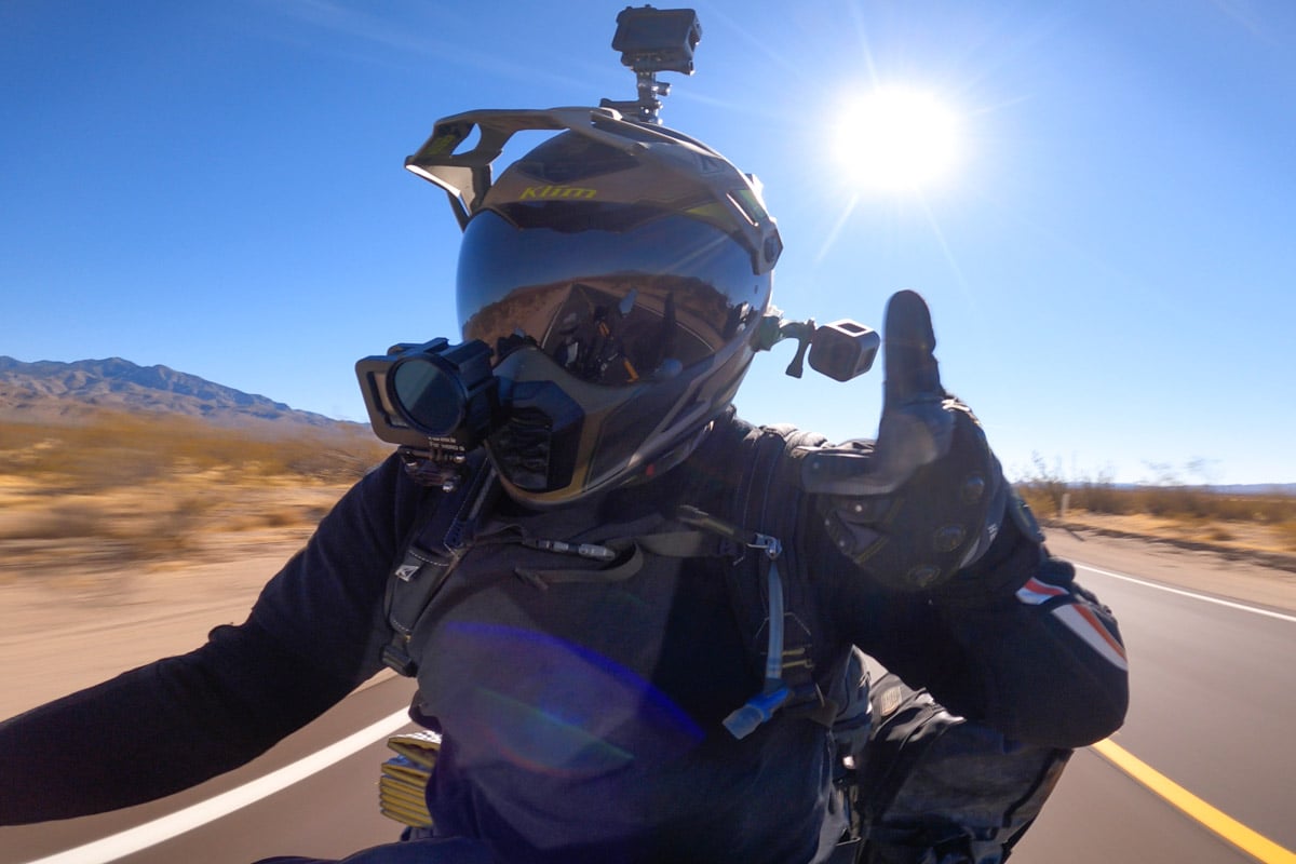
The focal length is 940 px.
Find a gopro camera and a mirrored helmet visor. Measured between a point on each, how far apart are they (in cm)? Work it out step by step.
Gopro camera: at (430, 395), depth ≈ 59.7 cm
Mirrored helmet visor: at (605, 287), depth ≈ 71.9 cm
Offset across the image ≈ 13.7 cm
Depth offset = 71.9 - 59.7 = 12.2 cm
Distance = √(offset across the image² + depth offset²) = √(13.7² + 12.2²) = 18.3 cm
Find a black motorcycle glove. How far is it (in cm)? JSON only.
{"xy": [912, 470], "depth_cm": 54.9}
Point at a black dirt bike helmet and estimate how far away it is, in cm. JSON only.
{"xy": [604, 292], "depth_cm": 71.9}
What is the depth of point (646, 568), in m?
0.625
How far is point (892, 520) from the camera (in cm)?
56.0
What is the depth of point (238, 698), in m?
0.722
